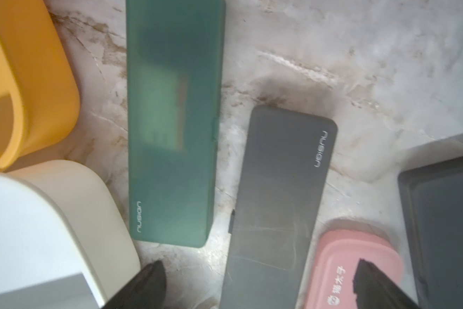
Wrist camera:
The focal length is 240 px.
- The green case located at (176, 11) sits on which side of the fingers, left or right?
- left
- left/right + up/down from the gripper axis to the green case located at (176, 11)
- left by 6.4 centimeters; up by 9.0 centimeters
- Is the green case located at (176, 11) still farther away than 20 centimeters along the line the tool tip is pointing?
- nope
